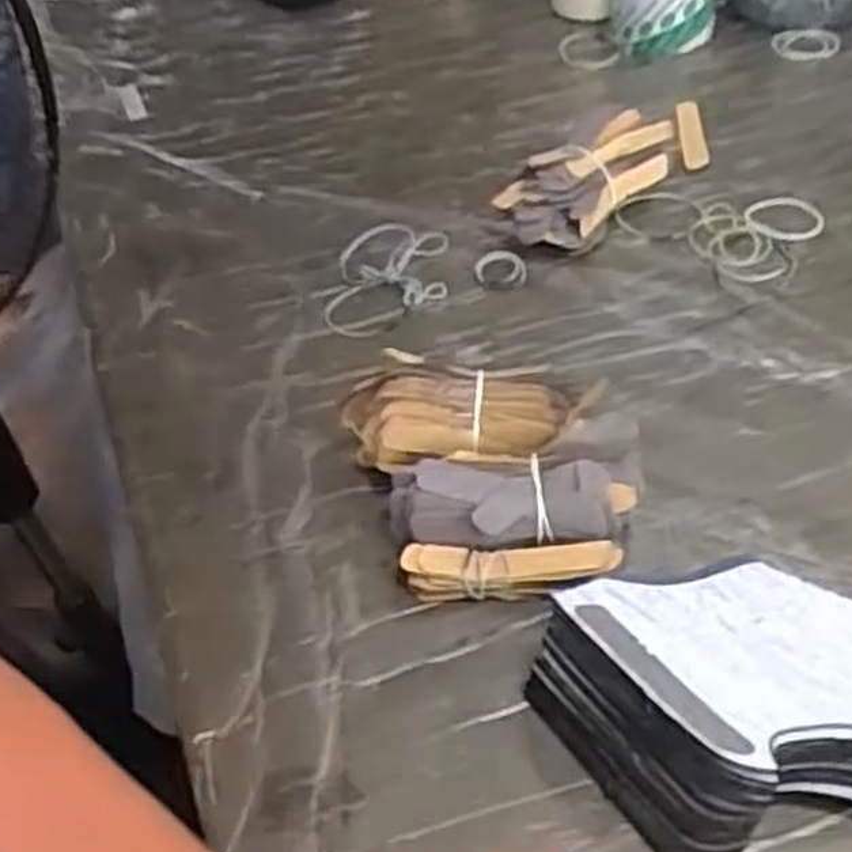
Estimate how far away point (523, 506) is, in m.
0.499
